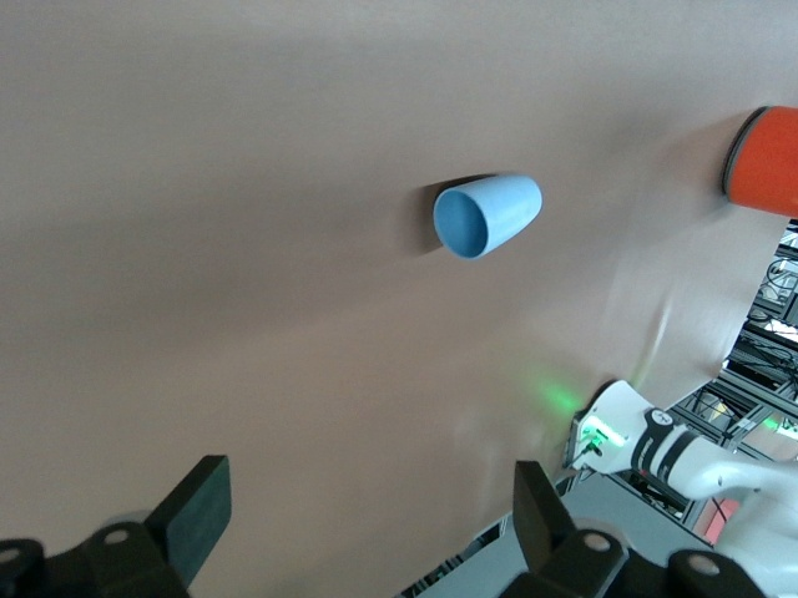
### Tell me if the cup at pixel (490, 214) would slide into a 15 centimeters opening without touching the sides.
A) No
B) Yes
B

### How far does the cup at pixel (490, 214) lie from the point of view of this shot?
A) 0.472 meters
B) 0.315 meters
A

